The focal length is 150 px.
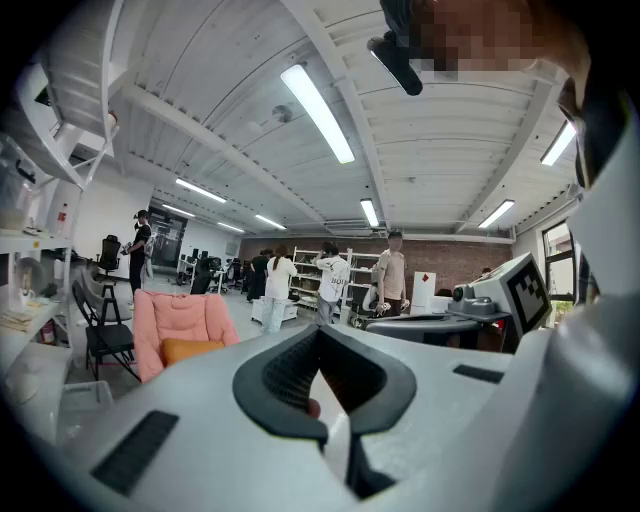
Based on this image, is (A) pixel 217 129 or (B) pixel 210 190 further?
(B) pixel 210 190

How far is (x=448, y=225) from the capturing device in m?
3.374

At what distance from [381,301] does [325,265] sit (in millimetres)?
912

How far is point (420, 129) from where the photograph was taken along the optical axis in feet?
4.113

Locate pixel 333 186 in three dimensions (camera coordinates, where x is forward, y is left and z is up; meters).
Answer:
(2.906, -0.299, 1.345)

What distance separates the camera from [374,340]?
0.244 feet

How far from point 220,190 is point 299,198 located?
2.152 m

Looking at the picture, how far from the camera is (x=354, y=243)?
4.859m

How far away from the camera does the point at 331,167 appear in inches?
91.88

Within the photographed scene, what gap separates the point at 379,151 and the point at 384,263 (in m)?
1.558

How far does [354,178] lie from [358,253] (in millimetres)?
2605

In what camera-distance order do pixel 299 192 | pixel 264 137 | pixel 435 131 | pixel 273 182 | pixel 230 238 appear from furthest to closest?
pixel 230 238 > pixel 299 192 > pixel 273 182 > pixel 264 137 > pixel 435 131

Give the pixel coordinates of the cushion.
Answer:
(189, 349)

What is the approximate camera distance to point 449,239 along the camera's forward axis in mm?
3312

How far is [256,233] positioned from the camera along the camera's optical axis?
576.5 centimetres

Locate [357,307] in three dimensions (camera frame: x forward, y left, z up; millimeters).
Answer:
(3312, -895, -1275)

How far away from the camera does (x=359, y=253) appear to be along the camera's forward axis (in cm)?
465.7

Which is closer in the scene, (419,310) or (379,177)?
(379,177)
